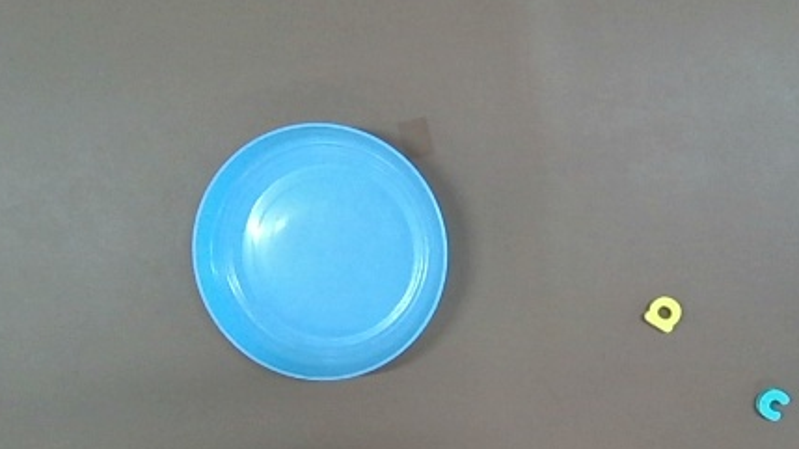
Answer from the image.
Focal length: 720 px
Input: What would you say the width of the blue plate is? Roughly is fine. Say it as you would aloud.
Output: twenty centimetres
